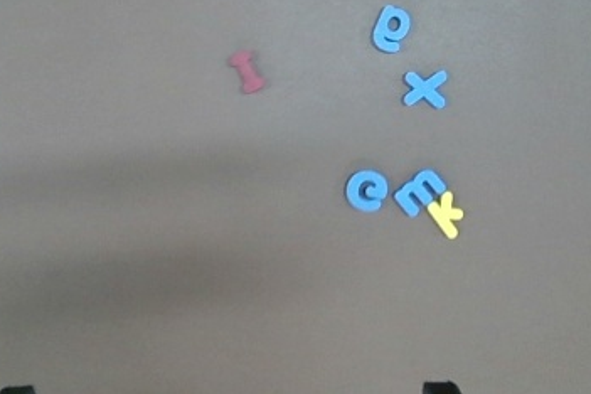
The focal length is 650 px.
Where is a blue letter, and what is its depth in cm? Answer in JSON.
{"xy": [366, 187], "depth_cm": 51.3}
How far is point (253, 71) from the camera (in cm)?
50.5
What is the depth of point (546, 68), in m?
0.50
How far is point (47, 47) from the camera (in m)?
0.51
